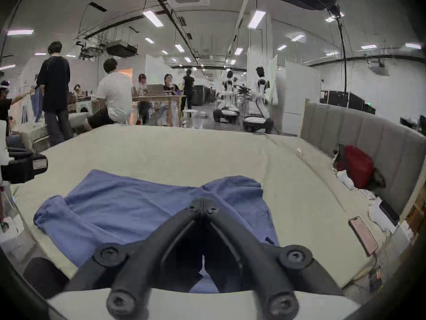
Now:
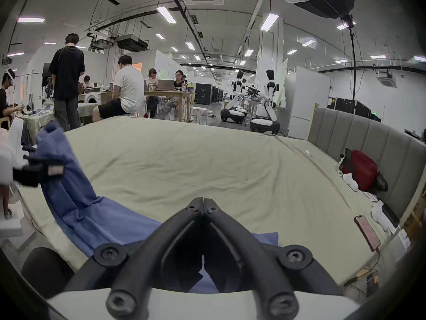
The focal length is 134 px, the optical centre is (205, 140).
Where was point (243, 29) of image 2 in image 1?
[231, 28]
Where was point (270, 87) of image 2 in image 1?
[261, 85]
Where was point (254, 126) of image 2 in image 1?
[247, 125]
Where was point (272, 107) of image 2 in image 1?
[264, 104]
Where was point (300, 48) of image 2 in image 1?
[290, 43]
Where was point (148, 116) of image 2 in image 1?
[141, 122]
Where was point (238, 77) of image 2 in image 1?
[228, 76]
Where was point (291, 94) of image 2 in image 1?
[282, 90]
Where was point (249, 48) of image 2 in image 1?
[238, 47]
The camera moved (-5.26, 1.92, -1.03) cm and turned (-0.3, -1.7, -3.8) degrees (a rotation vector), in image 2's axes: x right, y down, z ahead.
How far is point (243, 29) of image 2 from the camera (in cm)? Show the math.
In image 1: (231, 28)
Lens distortion: too large to triangulate
Depth ≈ 541.8 cm
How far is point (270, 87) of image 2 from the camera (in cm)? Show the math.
In image 1: (261, 85)
Lens distortion: too large to triangulate
Depth ≈ 255.7 cm
